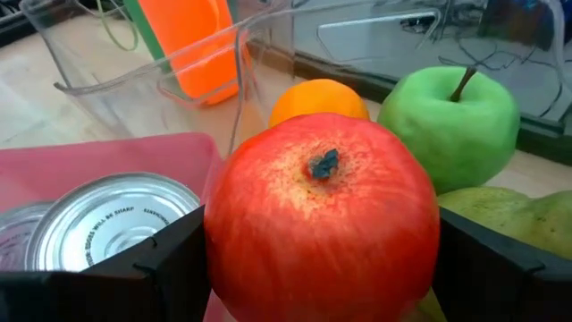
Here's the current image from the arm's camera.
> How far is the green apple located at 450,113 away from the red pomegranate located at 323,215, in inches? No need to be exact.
~5 in
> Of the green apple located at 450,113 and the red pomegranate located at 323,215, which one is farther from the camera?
the green apple
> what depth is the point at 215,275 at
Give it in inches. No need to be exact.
~3 in
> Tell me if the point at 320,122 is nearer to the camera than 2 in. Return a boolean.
false
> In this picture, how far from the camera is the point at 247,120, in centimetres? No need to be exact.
~28 cm
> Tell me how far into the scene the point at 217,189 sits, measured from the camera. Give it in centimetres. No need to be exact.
~8 cm
